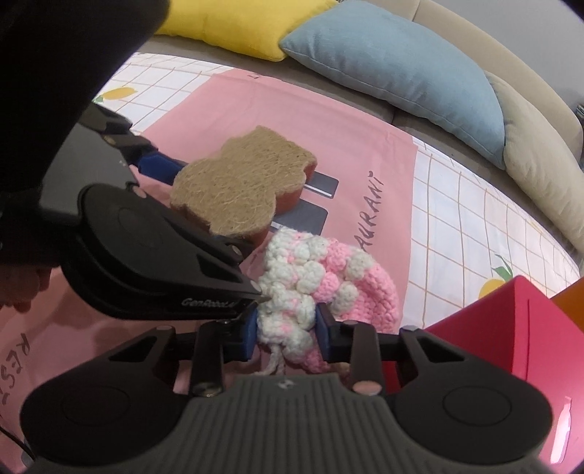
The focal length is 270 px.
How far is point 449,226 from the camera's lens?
0.265 m

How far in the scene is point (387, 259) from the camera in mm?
222

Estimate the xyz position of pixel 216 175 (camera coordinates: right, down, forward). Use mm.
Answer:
(-50, -50, 185)

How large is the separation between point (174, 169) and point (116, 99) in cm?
22.8

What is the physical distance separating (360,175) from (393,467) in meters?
0.267

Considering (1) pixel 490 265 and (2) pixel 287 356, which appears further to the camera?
(1) pixel 490 265

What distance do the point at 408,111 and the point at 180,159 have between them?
14.76 inches

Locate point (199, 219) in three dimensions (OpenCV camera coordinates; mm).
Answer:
(-55, -17, 167)

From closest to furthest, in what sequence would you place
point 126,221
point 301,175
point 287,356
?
point 126,221 → point 287,356 → point 301,175

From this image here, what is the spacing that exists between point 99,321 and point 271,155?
175 mm

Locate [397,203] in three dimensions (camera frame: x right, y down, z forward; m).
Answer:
(0.112, -0.044, 0.261)

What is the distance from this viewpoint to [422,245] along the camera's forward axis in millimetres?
241

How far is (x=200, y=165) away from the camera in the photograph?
0.611ft

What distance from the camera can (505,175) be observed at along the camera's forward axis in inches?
14.83

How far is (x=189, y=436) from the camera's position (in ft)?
0.133

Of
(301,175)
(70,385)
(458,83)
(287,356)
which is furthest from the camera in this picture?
(458,83)

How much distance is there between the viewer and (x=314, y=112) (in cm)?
31.5

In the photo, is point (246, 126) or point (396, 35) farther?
point (396, 35)

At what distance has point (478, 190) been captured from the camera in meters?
0.303

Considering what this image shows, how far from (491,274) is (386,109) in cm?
32.9

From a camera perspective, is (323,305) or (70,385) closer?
(70,385)

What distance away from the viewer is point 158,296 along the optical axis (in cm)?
7.7

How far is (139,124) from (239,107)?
0.393 ft
